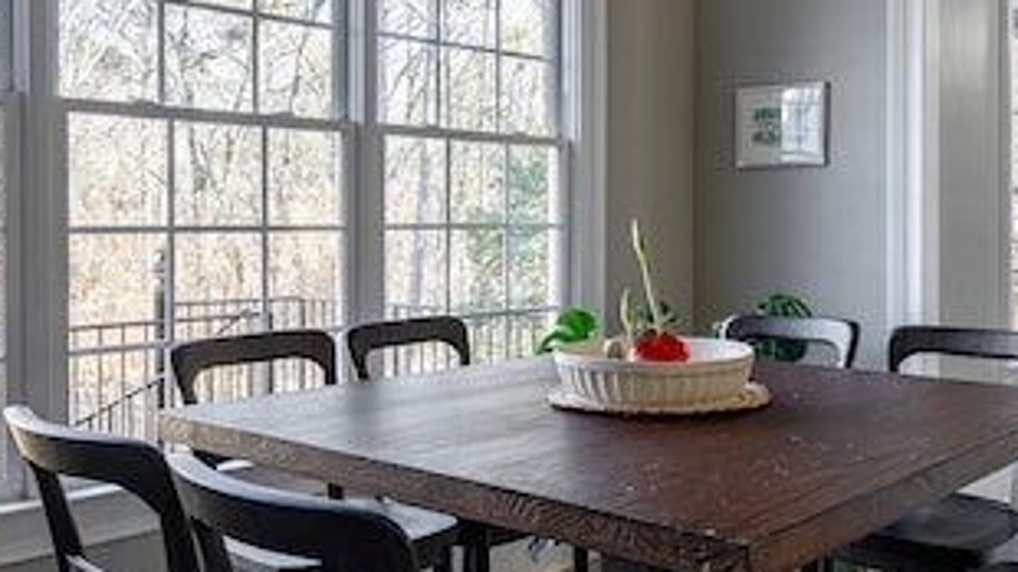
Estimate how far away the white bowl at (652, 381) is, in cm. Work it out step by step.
Edge pixels: (557, 377), (752, 372)
Real size ≈ 33.3 cm
Size in the image = √((752 − 557)² + (377 − 372)²) = 195 px
Focal length ≈ 1080 px
Depth = focal length × real size / size in the image = 1080 × 33.3 / 195 = 184.4 cm
